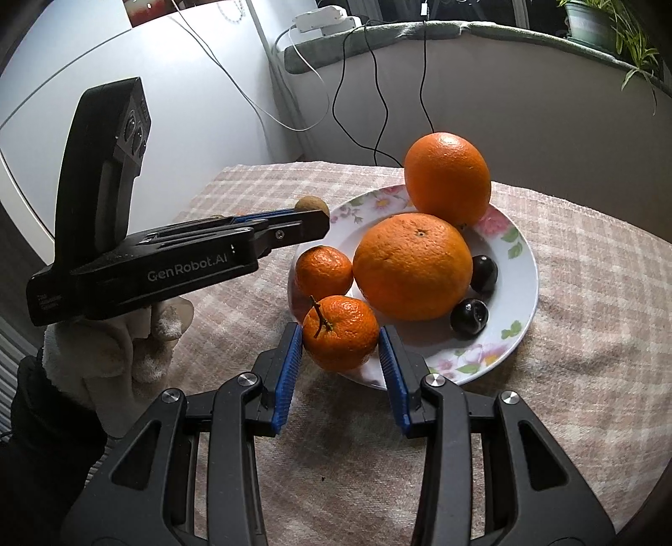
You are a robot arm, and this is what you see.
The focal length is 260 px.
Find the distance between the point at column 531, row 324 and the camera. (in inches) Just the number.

5.7

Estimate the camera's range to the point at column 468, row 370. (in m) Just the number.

0.116

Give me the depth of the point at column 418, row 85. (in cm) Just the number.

40.9

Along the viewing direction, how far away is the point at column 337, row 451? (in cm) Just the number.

12.9

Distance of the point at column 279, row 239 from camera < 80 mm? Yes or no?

no

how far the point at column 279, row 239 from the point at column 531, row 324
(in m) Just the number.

0.181

